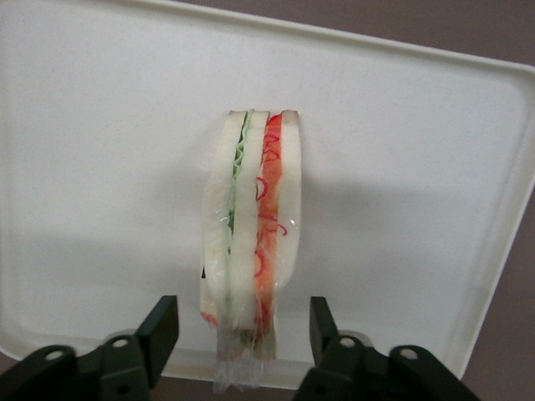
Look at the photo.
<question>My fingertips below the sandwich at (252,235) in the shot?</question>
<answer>Yes.</answer>
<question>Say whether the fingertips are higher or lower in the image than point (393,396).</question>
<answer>The fingertips are higher in the image.</answer>
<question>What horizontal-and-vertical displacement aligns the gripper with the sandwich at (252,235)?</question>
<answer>That's 0.3 centimetres right and 3.7 centimetres up.</answer>
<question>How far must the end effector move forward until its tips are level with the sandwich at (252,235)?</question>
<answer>0.6 centimetres.</answer>
